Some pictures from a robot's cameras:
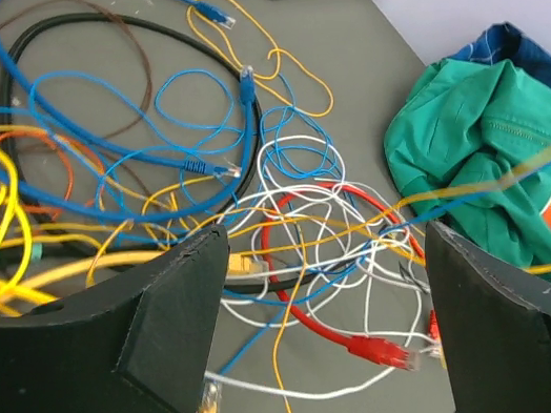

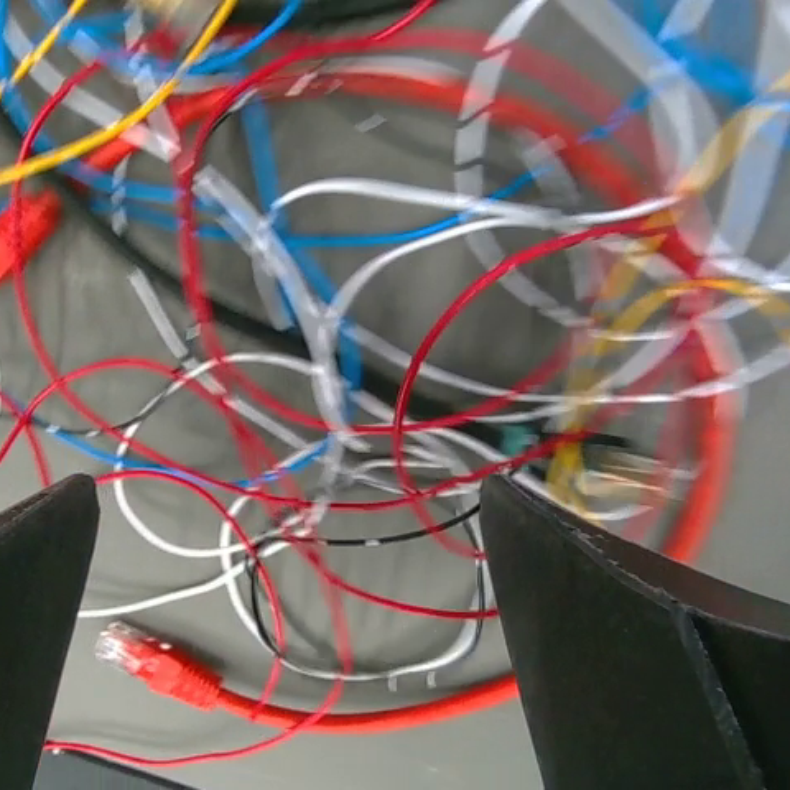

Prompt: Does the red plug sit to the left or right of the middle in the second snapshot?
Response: Left

